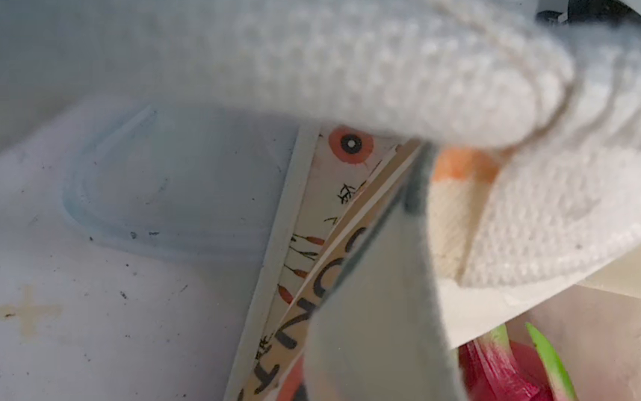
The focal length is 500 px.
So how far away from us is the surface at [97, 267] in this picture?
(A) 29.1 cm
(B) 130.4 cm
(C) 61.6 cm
(A) 29.1 cm
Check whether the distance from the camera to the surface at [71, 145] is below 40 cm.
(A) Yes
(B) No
(A) Yes
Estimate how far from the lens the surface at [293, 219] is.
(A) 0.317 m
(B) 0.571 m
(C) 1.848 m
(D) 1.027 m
(A) 0.317 m
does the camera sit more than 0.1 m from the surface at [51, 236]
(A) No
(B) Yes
(B) Yes
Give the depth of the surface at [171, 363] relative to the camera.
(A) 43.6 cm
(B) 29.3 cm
(B) 29.3 cm
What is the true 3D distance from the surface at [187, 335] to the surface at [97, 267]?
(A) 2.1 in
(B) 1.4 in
(A) 2.1 in
